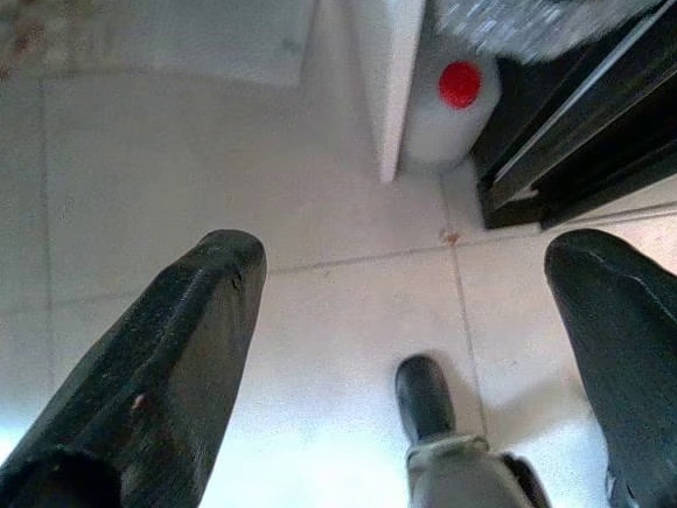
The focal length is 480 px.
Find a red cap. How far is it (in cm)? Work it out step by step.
Position in the image: (458, 84)
Endpoints: (459, 61), (459, 109)
Apparent size = 109 - 61 = 48 px
True size ≈ 4.6 cm
Distance from the camera = focal length · true size / apparent size = 480 · 4.6 / 48 = 46.0 cm
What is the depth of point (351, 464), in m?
0.627
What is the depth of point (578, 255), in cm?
9.1
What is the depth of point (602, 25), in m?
0.219
